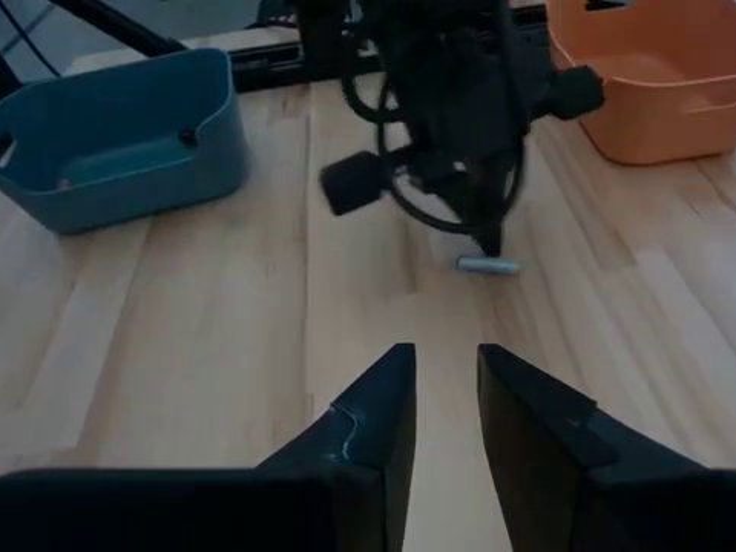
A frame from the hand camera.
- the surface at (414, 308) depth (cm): 33.4
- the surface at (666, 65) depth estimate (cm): 47.7
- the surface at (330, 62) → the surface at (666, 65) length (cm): 34.8
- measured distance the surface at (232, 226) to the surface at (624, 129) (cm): 32.1
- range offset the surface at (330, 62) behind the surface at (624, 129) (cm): 18.5
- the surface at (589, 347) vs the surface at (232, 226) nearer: surface at (589, 347)
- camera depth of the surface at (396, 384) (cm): 8.3
